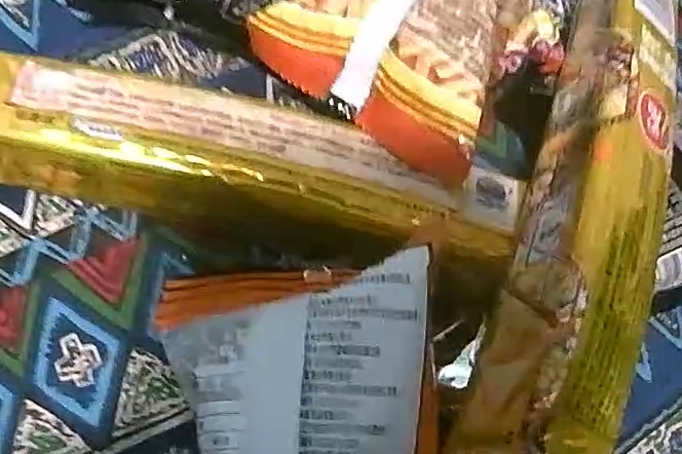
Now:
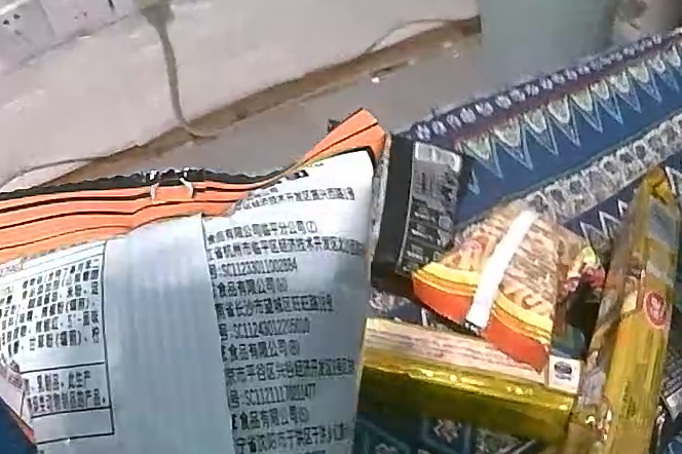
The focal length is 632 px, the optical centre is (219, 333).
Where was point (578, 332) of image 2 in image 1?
[514, 136]
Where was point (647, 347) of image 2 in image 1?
[643, 180]
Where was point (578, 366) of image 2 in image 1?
[517, 190]
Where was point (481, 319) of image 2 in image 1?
[356, 94]
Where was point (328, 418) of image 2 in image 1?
moved
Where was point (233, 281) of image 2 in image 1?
moved
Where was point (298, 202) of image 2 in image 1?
moved
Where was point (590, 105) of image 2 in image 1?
out of view
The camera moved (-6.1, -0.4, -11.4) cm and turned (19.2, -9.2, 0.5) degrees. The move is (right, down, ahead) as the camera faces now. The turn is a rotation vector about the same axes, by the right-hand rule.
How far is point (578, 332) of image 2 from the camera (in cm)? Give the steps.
Same point in image 1: (514, 136)
Lens distortion: too large to triangulate
Estimated depth ≈ 30.5 cm
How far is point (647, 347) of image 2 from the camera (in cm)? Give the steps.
Same point in image 1: (643, 180)
Lens distortion: too large to triangulate
Estimated depth ≈ 23.2 cm
